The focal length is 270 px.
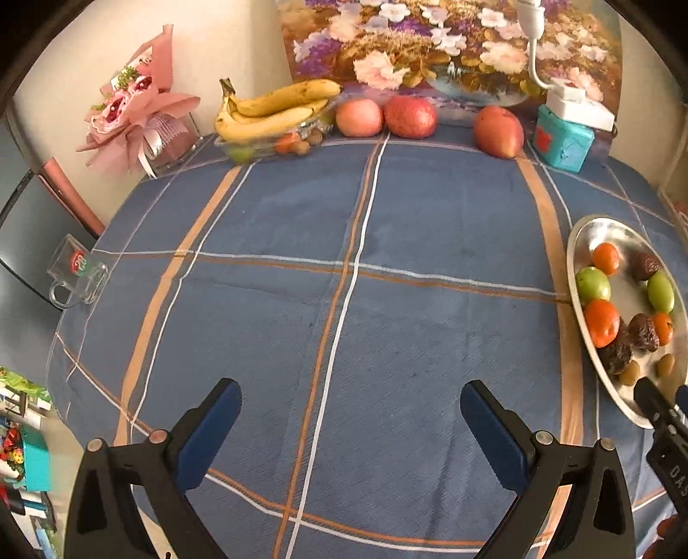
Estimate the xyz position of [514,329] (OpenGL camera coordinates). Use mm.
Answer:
(134, -22, -182)

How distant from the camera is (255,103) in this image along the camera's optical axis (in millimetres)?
305

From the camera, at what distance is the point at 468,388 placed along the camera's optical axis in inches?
3.87

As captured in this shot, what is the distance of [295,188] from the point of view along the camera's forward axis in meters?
0.30

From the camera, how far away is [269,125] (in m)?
0.30

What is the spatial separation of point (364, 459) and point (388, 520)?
5.2 cm

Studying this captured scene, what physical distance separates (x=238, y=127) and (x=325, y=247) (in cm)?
26.4

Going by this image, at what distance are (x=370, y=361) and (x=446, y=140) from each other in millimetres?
330

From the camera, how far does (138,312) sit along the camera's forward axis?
0.26 meters

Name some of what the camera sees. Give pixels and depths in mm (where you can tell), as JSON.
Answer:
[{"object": "worktop", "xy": [344, 241], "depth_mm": 248}, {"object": "teal box", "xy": [563, 138]}, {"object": "flower painting", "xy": [430, 47]}]

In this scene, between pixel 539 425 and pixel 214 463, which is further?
pixel 214 463

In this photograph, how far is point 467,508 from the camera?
127mm

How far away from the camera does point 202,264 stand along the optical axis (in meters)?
0.27

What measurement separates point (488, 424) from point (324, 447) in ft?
0.41

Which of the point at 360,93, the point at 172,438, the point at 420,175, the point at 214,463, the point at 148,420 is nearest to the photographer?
the point at 172,438

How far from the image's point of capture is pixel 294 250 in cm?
25.3

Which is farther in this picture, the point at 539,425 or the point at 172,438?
the point at 539,425

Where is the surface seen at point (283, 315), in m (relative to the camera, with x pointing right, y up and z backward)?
(-0.056, -0.011, -0.221)
